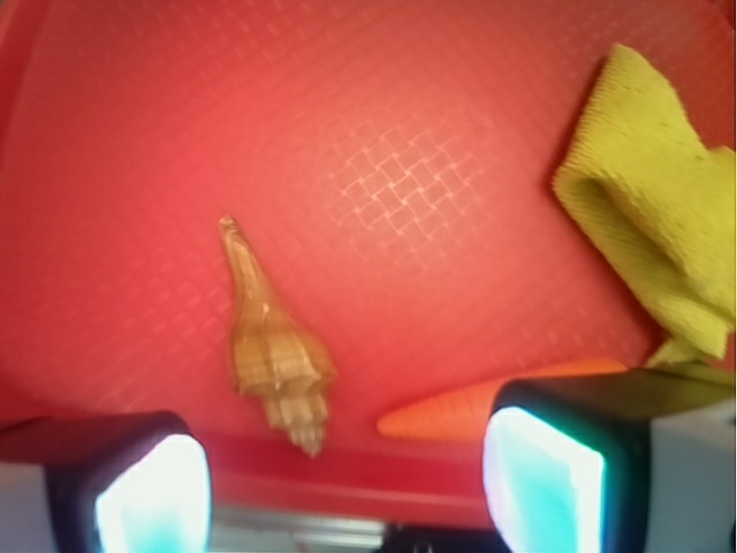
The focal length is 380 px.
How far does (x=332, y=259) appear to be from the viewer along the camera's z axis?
144 mm

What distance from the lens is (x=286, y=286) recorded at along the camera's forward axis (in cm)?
14.3

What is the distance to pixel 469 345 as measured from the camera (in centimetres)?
14.8

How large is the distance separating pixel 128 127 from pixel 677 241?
0.654 feet

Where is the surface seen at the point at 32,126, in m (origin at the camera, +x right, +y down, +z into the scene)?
(-0.124, -0.061, 0.136)

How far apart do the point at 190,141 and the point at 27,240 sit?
0.241 ft

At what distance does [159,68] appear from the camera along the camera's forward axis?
13.9cm

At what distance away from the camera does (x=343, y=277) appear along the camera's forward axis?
0.474 ft

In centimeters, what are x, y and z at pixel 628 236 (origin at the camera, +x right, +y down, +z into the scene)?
(10.6, -1.7, 13.8)

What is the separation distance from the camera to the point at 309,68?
143 millimetres

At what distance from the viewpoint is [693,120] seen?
0.508 feet

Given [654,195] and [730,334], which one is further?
[730,334]

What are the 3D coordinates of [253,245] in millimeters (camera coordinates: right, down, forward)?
(-36, -13, 142)

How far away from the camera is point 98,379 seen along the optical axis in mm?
138

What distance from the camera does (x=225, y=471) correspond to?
0.13m

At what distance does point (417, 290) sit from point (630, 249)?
84 mm

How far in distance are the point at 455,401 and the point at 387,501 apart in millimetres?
43

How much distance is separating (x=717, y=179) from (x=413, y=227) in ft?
0.36

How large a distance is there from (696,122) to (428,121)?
12.8 centimetres
